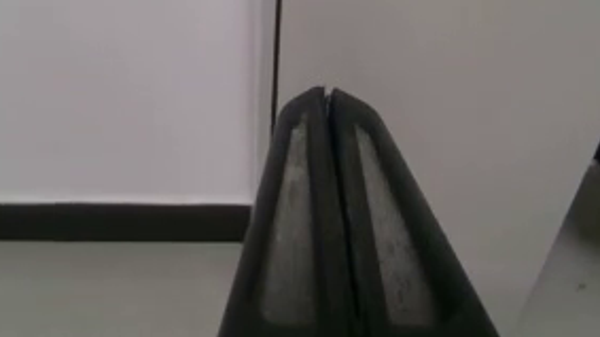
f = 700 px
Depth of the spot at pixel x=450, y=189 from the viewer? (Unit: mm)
622 millimetres
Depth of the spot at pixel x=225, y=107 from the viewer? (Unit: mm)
935 millimetres
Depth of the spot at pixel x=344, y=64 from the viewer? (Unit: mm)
512 millimetres
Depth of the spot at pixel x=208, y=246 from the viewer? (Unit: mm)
1086 millimetres
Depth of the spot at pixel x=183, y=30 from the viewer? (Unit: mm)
850 millimetres
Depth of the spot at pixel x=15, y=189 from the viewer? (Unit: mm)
1019 millimetres
